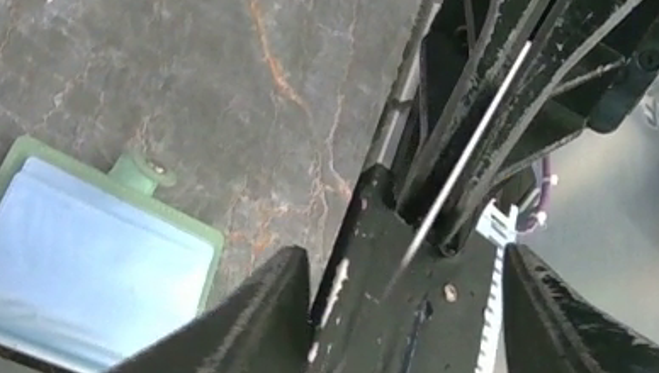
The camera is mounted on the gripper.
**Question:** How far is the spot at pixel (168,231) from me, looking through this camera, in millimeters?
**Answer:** 354 mm.

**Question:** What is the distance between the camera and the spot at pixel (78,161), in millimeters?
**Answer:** 344 mm.

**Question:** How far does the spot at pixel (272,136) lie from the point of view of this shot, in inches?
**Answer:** 17 in.

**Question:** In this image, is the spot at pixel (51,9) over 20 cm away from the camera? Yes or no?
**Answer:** Yes.

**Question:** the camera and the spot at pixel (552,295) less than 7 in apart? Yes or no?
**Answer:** Yes.

